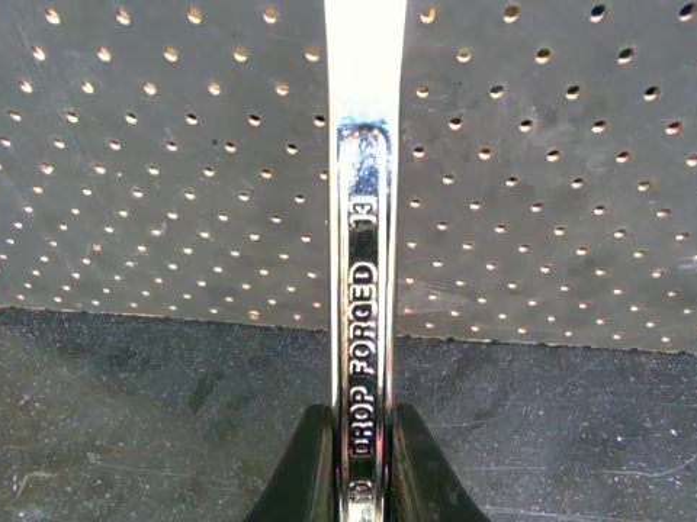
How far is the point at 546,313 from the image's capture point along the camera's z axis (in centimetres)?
25.7

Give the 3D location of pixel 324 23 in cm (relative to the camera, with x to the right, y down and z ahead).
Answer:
(-0.8, -7.9, 15.6)

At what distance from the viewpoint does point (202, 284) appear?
27.3 centimetres

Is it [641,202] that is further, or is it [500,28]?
[641,202]

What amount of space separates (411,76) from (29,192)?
0.640 feet

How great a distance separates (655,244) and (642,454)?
110 mm

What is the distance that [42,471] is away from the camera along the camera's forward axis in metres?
0.249

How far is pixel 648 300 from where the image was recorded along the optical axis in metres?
0.240

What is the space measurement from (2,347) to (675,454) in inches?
15.56

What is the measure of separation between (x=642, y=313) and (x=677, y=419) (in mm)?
59

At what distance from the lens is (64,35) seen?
16.9 cm

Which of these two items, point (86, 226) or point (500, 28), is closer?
point (500, 28)

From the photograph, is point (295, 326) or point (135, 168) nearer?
point (135, 168)

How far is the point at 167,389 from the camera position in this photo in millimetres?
274

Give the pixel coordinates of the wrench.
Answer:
(362, 261)

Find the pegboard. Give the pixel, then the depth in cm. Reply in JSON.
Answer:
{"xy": [112, 145], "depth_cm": 20.5}

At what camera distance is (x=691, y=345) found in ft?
0.867

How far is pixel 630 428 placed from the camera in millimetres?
246

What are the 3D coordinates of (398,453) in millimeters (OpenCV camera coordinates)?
(9, 34, 83)
